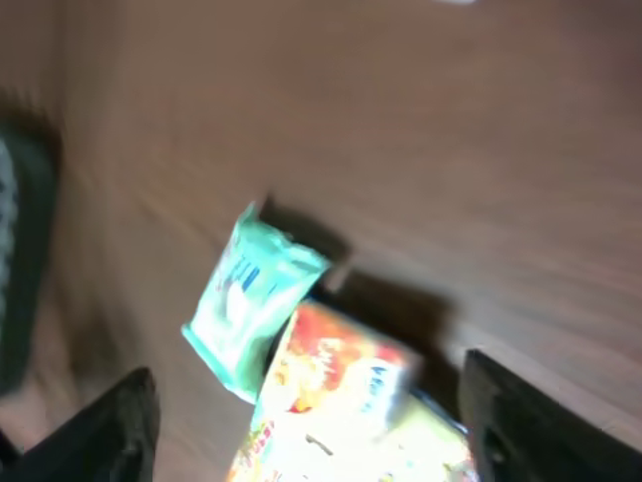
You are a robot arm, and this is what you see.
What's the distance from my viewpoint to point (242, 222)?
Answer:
281 millimetres.
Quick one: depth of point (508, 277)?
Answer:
226 millimetres.
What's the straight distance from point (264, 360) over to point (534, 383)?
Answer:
157 millimetres.
